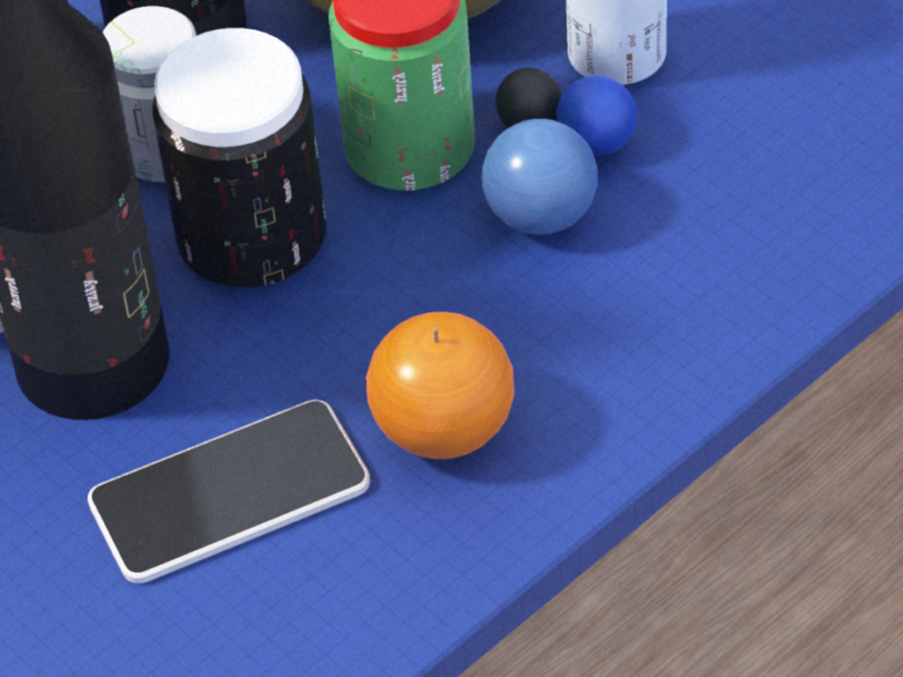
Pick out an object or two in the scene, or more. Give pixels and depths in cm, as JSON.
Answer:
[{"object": "ball", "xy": [527, 96], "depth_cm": 175.1}, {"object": "jar", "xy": [239, 157], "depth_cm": 162.5}]

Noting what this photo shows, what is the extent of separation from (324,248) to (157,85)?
155 millimetres

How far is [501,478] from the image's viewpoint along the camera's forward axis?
1614 millimetres

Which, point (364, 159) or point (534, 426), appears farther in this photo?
point (364, 159)

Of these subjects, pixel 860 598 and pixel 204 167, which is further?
pixel 860 598

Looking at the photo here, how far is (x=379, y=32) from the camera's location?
65.20 inches

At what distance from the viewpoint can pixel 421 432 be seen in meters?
1.581

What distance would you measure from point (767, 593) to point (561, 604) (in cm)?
18.4

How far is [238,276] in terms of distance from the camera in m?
1.698

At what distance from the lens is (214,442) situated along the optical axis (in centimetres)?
163.0

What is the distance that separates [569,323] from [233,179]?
0.208m

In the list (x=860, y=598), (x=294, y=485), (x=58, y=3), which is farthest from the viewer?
(x=860, y=598)

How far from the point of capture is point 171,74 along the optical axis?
5.386 ft

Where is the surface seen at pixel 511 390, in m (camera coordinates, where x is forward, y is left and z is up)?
(1.601, -0.033, -0.028)

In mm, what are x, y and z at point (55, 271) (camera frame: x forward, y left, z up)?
(1560, 208, 35)

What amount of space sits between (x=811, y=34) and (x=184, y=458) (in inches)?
19.20

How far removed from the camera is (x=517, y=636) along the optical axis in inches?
103.31

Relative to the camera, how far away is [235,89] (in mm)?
1631
